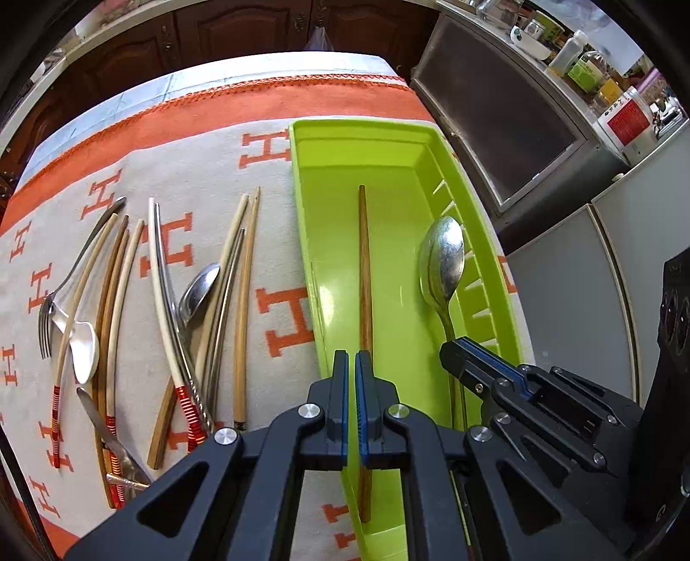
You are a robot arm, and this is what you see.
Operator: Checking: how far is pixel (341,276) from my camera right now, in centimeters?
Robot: ~17.5 cm
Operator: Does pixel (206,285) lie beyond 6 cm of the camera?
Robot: yep
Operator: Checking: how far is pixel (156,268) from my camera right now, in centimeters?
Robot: ~15.2 cm
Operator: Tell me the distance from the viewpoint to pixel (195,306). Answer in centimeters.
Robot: ~14.6 cm
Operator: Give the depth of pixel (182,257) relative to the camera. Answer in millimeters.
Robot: ~162 mm
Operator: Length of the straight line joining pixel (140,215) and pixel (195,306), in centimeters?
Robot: ~10.5 cm
